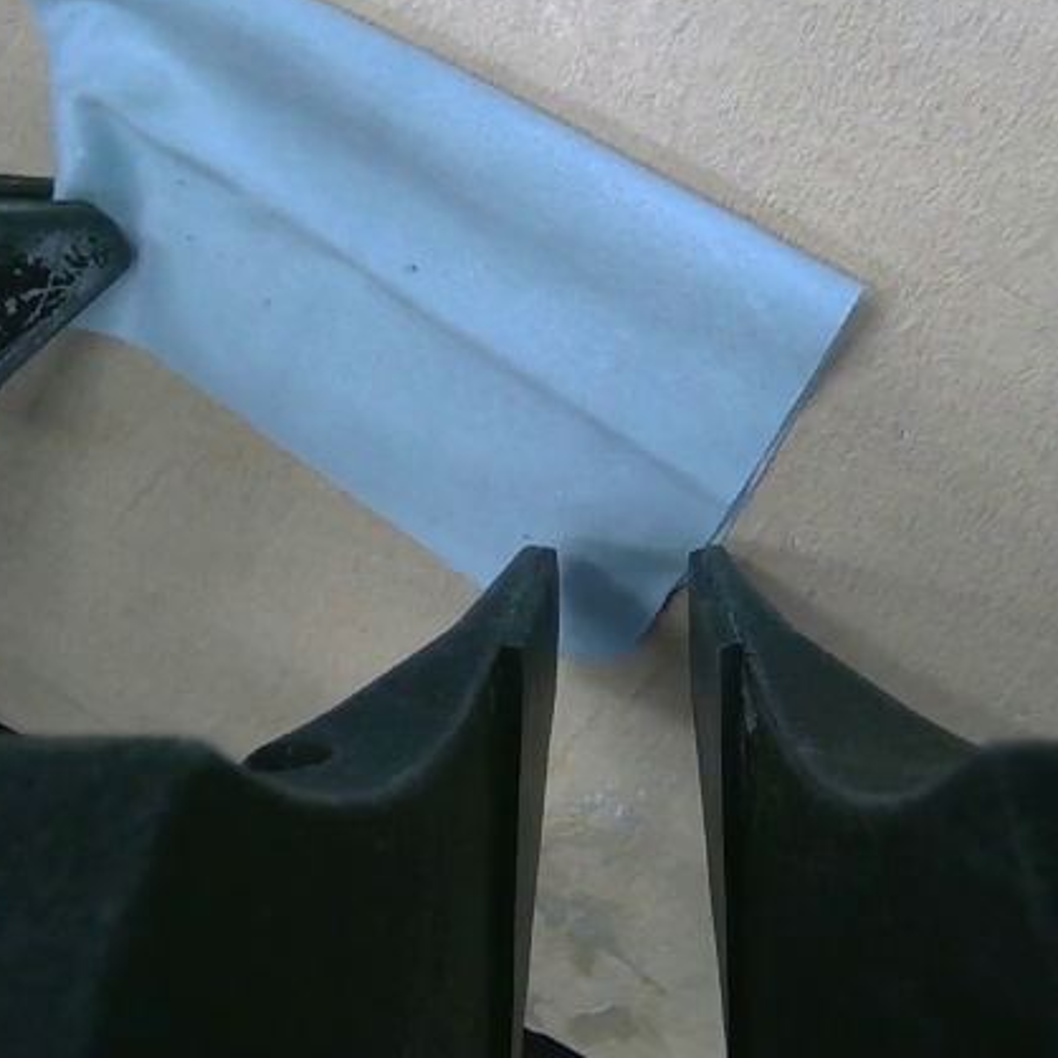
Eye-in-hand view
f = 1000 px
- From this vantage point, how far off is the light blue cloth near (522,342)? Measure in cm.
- ~15.0 centimetres
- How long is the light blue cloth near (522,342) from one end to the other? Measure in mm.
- ~129 millimetres
